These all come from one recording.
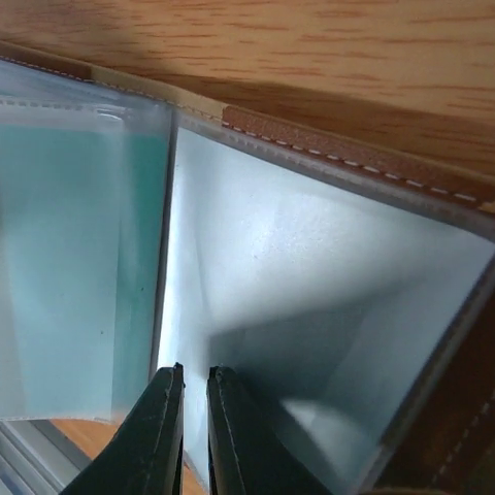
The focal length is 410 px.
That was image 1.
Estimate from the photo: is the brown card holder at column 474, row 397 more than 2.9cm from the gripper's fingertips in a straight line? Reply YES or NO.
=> YES
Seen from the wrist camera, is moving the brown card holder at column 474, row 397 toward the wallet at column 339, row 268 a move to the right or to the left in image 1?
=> left
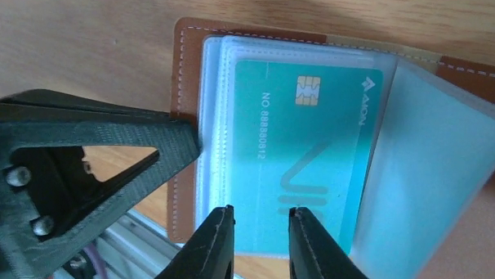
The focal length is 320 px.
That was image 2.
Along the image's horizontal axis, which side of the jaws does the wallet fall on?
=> right
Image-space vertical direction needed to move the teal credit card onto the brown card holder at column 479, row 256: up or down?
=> down
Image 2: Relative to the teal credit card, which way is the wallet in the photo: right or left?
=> right
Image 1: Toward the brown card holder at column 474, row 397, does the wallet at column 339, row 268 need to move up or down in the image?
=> down
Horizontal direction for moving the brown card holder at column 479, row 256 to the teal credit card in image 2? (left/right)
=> left
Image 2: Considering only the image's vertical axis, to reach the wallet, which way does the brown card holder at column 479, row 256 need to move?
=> up
